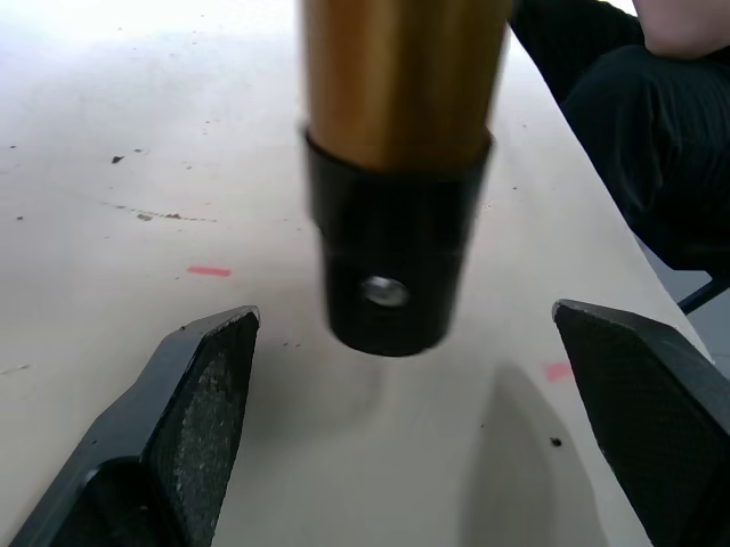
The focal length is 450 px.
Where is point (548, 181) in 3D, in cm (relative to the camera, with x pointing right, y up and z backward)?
(6.9, 3.3, -17.4)

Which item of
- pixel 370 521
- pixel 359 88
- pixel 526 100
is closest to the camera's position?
pixel 359 88

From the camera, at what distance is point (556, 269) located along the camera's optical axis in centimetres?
13.8

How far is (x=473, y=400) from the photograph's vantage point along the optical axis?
102 millimetres

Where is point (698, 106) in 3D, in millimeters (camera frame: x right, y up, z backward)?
(404, 195, -552)

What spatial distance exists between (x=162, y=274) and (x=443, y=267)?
0.261ft

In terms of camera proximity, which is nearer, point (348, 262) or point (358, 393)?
point (348, 262)

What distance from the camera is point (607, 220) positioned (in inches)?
6.36

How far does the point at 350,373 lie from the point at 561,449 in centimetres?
4.8

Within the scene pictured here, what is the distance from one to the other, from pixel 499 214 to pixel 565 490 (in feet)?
0.294

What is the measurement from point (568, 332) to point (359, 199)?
0.203 ft

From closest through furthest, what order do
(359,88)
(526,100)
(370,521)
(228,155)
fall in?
(359,88) < (370,521) < (228,155) < (526,100)

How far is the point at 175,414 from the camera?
0.061 meters

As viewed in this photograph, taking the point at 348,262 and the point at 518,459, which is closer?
the point at 348,262

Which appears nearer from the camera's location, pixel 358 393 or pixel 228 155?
pixel 358 393

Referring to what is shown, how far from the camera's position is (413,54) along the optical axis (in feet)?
0.167

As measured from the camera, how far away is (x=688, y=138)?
558 millimetres

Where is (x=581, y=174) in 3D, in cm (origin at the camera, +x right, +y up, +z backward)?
(8.6, 3.7, -18.3)

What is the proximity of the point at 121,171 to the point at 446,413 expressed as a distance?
12.3 cm

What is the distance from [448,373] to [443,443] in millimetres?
17

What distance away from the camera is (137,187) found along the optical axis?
0.140 m

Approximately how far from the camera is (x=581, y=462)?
9.5 cm

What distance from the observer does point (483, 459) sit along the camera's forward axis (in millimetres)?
93
